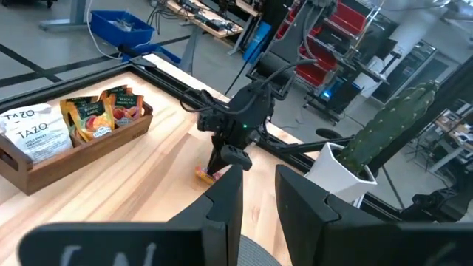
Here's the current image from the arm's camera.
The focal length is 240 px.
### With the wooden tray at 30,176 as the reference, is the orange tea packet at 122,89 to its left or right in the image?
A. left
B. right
B

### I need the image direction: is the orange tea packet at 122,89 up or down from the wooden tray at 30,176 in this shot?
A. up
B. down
A

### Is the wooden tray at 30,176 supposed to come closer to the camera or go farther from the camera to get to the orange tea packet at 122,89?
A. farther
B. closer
A

